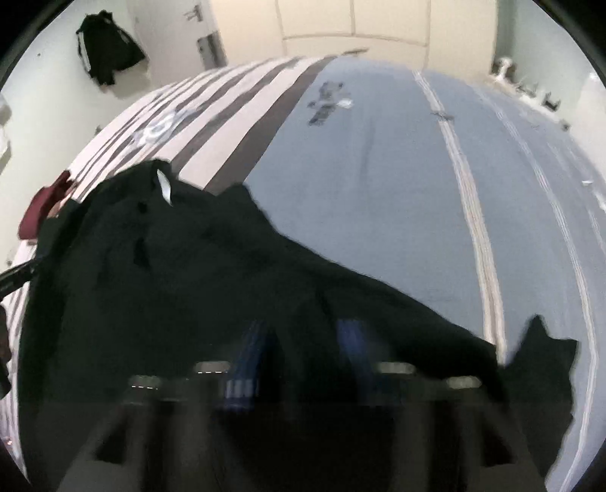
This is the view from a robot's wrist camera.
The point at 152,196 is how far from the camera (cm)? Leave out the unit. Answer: 21.1
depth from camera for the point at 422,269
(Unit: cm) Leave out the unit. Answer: 14.8
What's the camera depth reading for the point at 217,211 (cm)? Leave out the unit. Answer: 17.8
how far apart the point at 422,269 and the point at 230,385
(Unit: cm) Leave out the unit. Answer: 13.9
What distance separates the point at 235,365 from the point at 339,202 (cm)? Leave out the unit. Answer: 15.0
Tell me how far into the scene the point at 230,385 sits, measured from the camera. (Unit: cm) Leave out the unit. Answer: 6.7
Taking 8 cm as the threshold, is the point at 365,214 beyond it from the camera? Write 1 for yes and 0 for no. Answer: 1
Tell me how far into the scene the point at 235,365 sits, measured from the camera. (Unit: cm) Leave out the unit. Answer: 7.8
